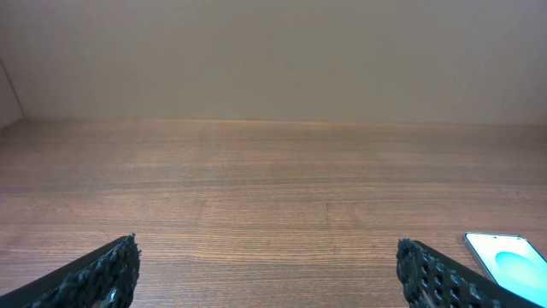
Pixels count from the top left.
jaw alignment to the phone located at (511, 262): 25.6 cm to the right and 16.1 cm down
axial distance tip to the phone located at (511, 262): 14.4 cm
